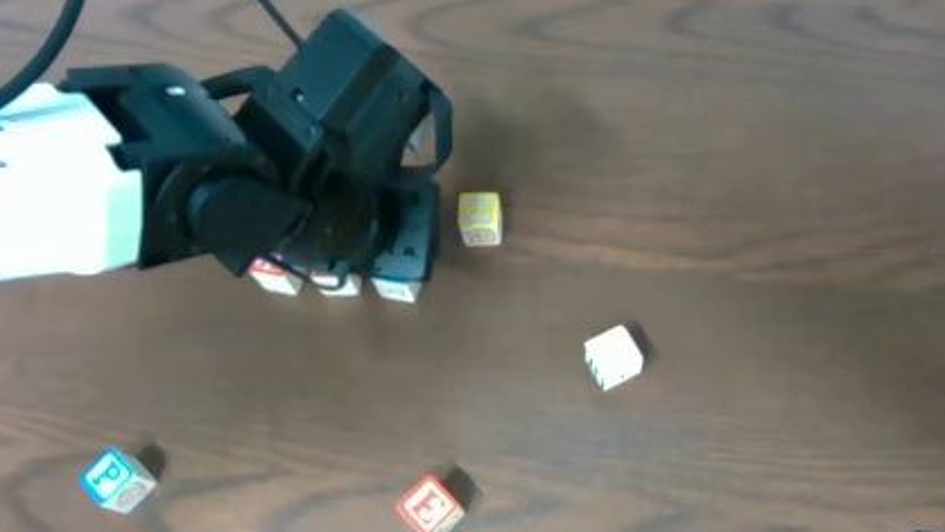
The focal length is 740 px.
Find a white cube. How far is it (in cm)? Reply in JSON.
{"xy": [116, 483], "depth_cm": 49.9}
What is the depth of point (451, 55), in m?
0.670
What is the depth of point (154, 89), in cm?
31.5
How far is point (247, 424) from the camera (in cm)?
54.1
